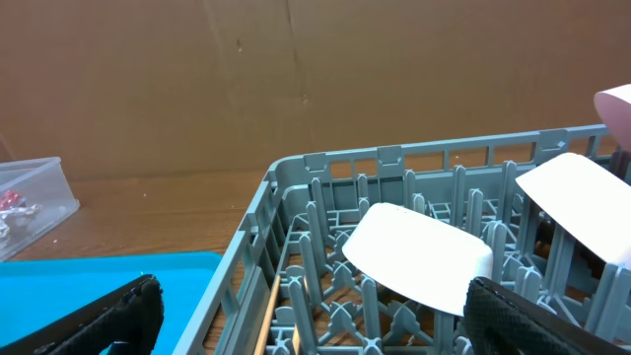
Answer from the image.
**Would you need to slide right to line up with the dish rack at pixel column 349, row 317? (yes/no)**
Yes.

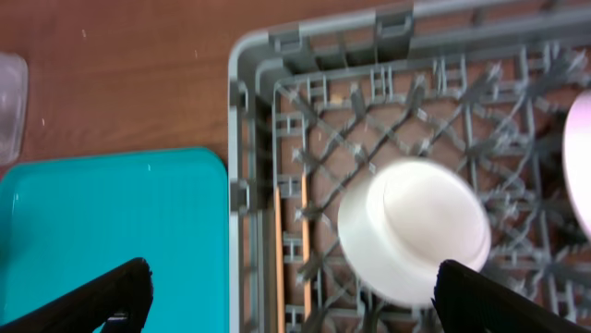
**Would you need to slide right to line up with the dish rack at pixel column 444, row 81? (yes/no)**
Yes.

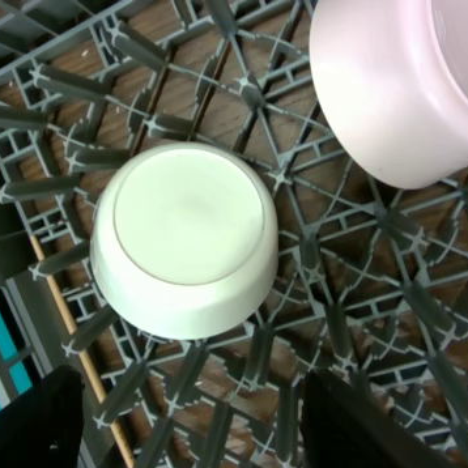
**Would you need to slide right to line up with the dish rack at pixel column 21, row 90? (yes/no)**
No.

